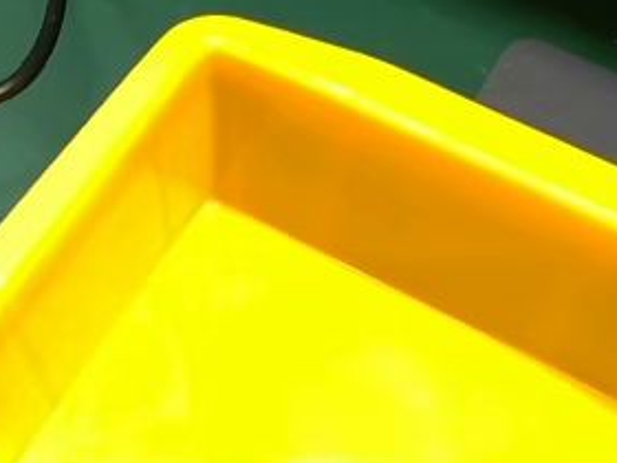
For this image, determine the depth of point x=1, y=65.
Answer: 22.3 cm
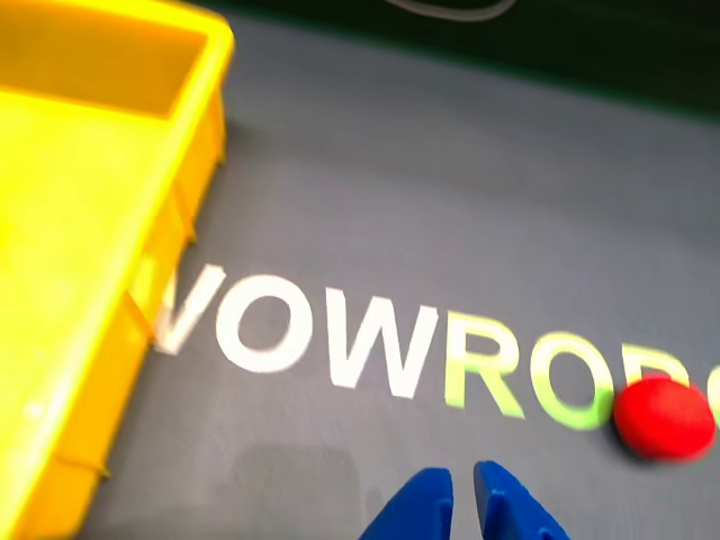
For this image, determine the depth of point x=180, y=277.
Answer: 17.9 cm
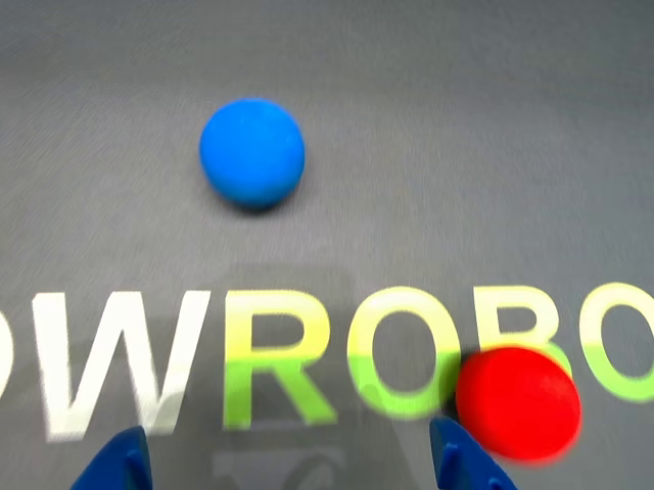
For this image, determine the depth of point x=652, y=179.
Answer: 15.6 cm
